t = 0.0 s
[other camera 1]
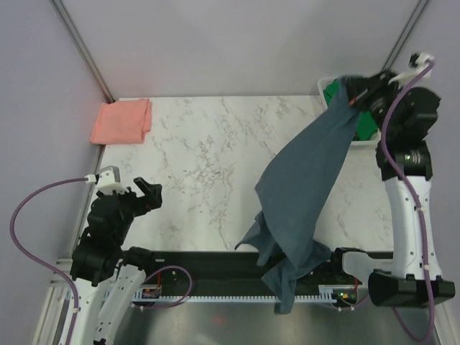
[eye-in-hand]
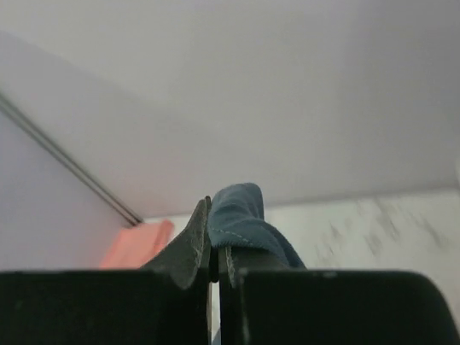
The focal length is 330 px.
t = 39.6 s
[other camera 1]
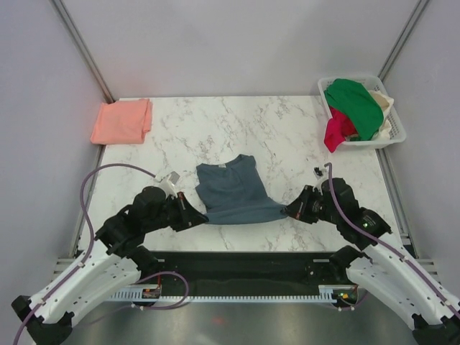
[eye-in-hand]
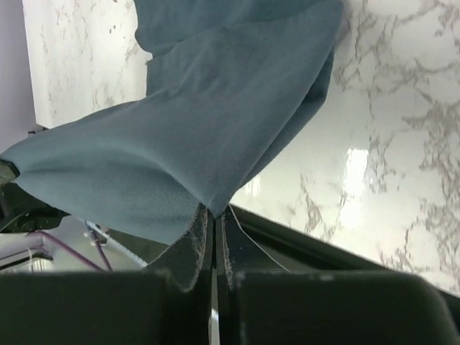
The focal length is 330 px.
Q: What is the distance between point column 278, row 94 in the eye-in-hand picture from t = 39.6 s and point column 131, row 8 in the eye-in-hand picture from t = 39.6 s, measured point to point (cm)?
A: ~27.6 cm
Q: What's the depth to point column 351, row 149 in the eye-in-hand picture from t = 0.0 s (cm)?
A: ~64.6 cm
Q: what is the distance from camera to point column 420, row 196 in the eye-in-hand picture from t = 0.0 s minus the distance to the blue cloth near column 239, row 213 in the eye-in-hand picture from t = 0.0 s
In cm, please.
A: ~54.4 cm
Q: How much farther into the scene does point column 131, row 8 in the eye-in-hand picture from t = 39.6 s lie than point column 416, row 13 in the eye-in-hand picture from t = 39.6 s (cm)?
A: ~19.2 cm
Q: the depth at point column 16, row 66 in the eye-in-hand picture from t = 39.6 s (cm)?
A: ~69.1 cm
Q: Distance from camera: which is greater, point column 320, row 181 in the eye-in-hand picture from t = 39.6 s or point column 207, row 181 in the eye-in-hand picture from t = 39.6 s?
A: point column 320, row 181 in the eye-in-hand picture from t = 39.6 s
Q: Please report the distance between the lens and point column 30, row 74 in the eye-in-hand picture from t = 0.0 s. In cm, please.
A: ~73.7 cm
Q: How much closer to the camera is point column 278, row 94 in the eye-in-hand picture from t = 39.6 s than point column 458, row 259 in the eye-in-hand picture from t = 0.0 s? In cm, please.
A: 32.7 cm
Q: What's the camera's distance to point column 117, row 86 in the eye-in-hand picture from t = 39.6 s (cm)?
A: ~46.1 cm
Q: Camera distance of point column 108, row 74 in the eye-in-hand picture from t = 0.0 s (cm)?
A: ~67.3 cm
